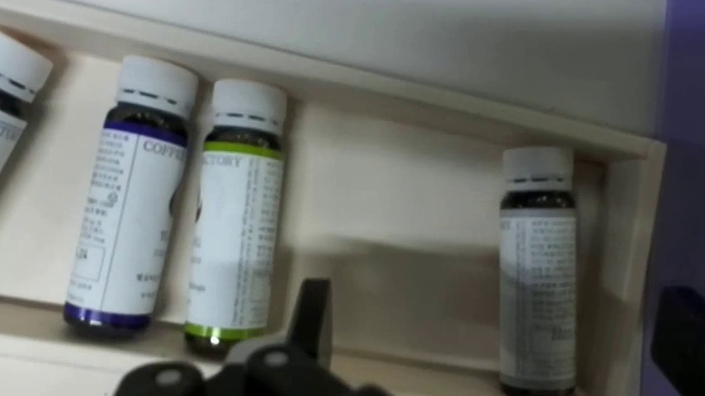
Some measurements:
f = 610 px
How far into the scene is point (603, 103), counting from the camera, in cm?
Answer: Point (603, 103) lies at roughly 21.0 centimetres from the camera.
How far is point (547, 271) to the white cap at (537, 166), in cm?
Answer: Measured in 3D, the distance from point (547, 271) to the white cap at (537, 166) is 3.3 centimetres.
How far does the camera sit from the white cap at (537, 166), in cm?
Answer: The white cap at (537, 166) sits 18.6 centimetres from the camera.
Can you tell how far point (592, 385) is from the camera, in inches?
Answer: The camera is separated from point (592, 385) by 7.5 inches.
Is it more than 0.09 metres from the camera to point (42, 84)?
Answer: yes
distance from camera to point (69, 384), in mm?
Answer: From where the picture was taken, point (69, 384) is about 190 millimetres away.
